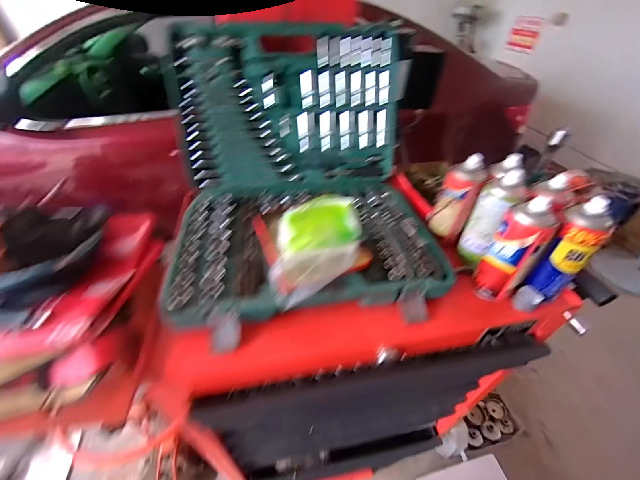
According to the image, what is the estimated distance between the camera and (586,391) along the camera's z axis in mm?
1406

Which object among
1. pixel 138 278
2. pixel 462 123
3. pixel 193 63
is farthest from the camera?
pixel 462 123

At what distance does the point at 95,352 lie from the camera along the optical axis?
16.82 inches

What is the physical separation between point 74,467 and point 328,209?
4.656 ft

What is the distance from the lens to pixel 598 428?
132.7 cm

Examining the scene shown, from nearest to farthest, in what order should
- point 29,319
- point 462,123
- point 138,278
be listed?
1. point 29,319
2. point 138,278
3. point 462,123

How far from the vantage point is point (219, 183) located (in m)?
0.639

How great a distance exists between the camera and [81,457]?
1.074 m

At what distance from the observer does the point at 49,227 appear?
1.708ft

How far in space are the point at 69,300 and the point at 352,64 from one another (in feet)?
2.184

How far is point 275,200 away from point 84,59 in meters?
2.122

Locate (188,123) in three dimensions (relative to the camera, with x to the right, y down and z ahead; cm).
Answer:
(-27.3, -24.1, 59.1)

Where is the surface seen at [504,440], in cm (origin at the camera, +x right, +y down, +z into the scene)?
(78.2, 84.9, 120.8)

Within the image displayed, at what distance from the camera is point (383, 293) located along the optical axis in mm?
447

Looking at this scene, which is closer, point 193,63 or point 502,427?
point 193,63

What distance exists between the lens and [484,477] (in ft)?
3.112

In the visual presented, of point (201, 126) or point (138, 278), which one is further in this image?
point (201, 126)

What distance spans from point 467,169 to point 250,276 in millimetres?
413

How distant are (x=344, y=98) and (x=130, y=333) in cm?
60.7

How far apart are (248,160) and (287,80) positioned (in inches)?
7.29

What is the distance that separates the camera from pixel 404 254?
1.674 feet

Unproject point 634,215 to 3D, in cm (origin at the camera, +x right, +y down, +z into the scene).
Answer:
(220.3, -17.4, 199.2)

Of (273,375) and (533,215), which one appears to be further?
(273,375)
